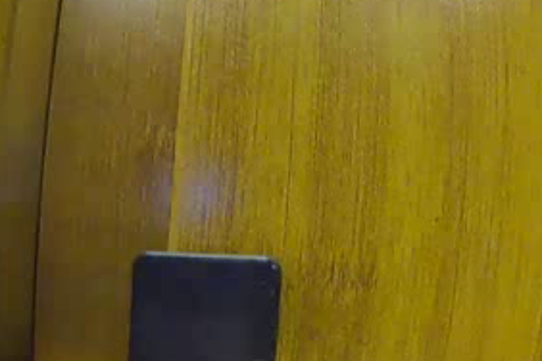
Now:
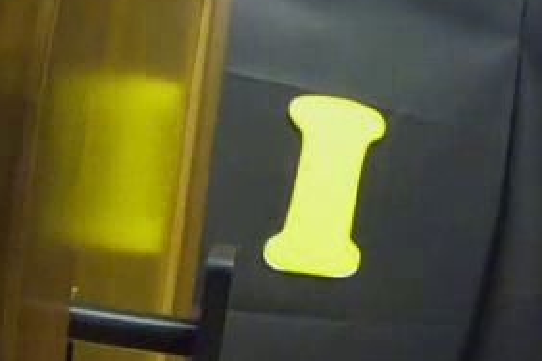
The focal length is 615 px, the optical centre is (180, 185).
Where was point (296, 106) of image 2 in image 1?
out of view
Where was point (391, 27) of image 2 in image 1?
out of view
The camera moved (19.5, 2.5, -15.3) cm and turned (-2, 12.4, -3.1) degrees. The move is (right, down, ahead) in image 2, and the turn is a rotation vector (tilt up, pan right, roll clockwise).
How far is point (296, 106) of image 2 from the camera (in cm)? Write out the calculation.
In image 1: out of view, so can't triangulate
Depth: about 99.6 cm
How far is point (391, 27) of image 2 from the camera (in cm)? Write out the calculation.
In image 1: out of view, so can't triangulate
Depth: about 100.1 cm
